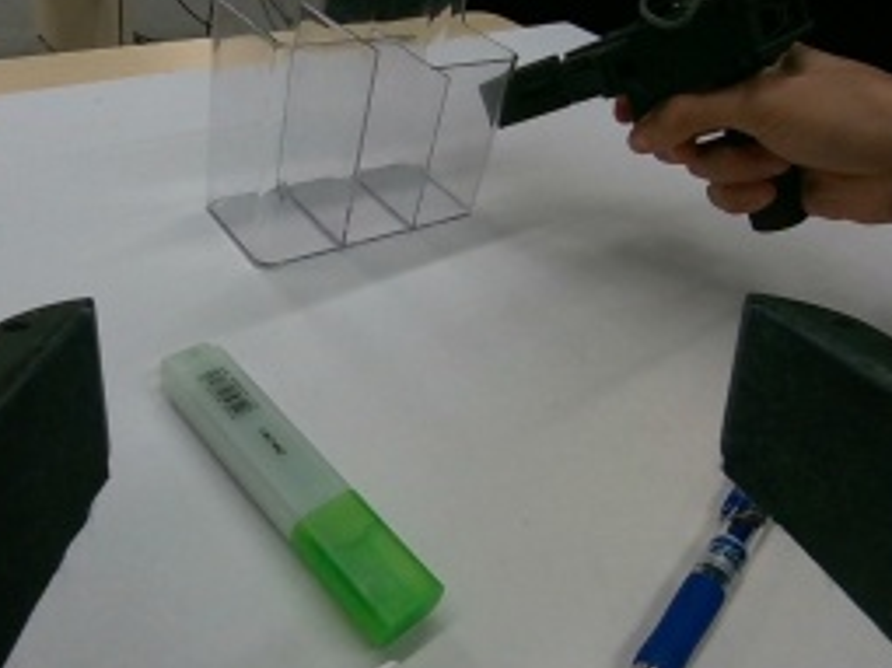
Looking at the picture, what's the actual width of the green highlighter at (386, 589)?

22 mm

